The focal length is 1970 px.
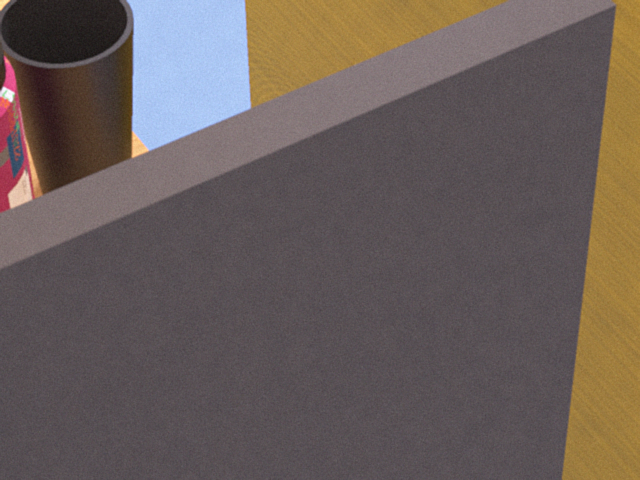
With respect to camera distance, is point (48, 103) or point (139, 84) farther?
point (139, 84)

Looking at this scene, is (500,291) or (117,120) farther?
(117,120)

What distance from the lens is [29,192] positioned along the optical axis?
36.32 inches

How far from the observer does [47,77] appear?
93.4 cm

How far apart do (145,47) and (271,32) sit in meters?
0.86

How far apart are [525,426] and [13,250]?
26.8 cm

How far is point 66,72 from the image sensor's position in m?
0.93

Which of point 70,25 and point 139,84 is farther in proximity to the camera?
point 139,84

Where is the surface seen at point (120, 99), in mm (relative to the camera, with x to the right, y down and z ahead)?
(-98, -69, 965)

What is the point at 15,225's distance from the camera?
55.2 centimetres

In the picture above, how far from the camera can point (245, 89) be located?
7.495 feet

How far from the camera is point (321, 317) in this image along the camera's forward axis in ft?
2.08

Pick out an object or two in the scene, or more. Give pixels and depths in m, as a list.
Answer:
- cup [76, 96]: 0.944 m

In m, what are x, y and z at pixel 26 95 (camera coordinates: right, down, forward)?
(-0.142, -0.070, 0.951)

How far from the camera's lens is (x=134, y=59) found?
91.56 inches

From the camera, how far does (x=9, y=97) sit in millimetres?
878

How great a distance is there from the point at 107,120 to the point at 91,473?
37.3 cm

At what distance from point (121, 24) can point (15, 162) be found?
111mm
